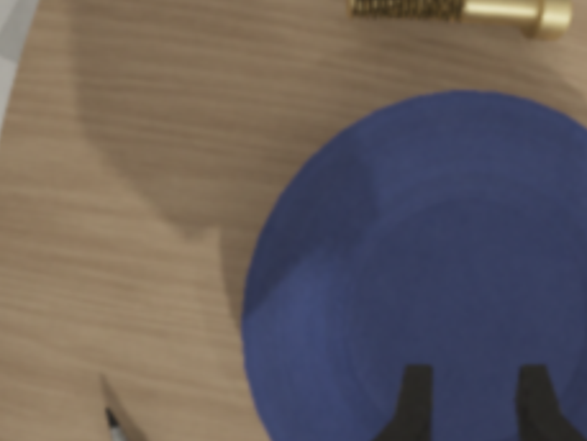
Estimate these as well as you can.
Q1. If I'm looking through this camera, how far away is the bolt near x=465, y=3?
A) 404 millimetres
B) 604 millimetres
C) 181 millimetres
D) 271 millimetres
A1. C)

Q2. At what distance from the camera does the plate near x=462, y=288 appear?
A) 20 millimetres
B) 89 millimetres
C) 42 millimetres
D) 187 millimetres
A2. D)

Q3. How much distance separates the camera from point x=244, y=73?
A) 113 millimetres
B) 196 millimetres
C) 66 millimetres
A3. B)

Q4. How far away does point x=306, y=311 sit from the point where this was shot?
A) 38 millimetres
B) 82 millimetres
C) 178 millimetres
A4. C)

